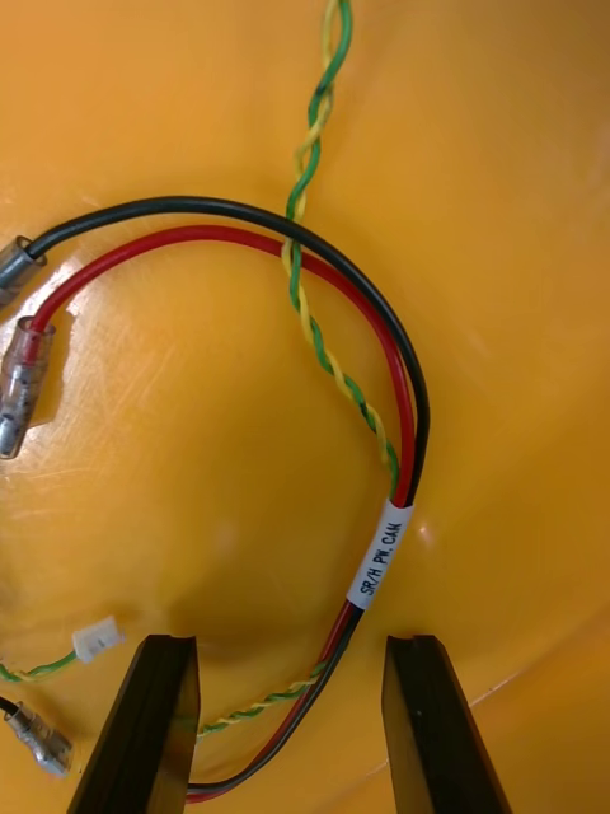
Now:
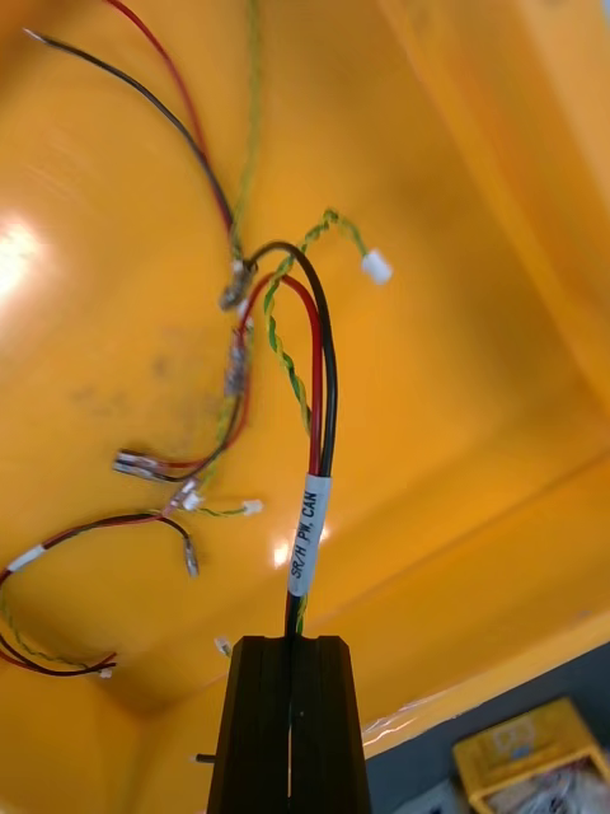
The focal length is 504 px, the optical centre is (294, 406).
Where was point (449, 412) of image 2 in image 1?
[506, 281]
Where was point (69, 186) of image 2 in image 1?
out of view
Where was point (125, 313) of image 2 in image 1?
out of view
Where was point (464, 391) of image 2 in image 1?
[536, 193]
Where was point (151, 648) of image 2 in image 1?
out of view
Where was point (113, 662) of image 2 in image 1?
out of view
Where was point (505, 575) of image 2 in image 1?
out of view
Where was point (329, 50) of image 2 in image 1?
out of view
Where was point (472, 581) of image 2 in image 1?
out of view
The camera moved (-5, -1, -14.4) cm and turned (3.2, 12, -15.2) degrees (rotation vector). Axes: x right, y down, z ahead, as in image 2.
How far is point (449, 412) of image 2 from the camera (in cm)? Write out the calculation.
In image 1: (506, 281)
Lens distortion: small
With the camera's turn undone = (506, 281) rotated by (-3.2, -12, 15.2) degrees = (409, 359)
Shift in y = 359 - 412 = -53 px
Pixels from centre = 359 - 406 = -47 px
Depth = (focal length × move down - pixels from centre × move ahead) / shift = (504 × (-1) - (-47) × (-14.4)) / (-53) = (-504 - 676.8) / (-53) = -1180.8 / (-53) = 22.3 cm
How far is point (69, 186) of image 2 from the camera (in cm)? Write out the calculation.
In image 1: out of view, so can't triangulate
Depth by eye ≈ 17.5 cm
